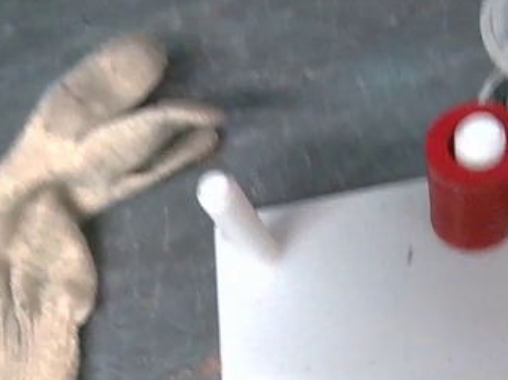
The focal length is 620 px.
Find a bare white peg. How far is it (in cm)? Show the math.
Location: (223, 201)
Endpoints: (221, 229), (253, 206)
Size in pixels = sqrt((253 - 221)^2 + (229 - 206)^2) = 39 px
True size: about 1.3 cm
Distance from the camera = focal length * true size / size in pixels = 620 * 1.3 / 39 = 20.7 cm
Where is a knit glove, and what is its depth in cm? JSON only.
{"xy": [16, 268], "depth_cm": 27.2}
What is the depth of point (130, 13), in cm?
34.2
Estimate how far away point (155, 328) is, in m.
0.27
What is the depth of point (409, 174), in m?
0.25
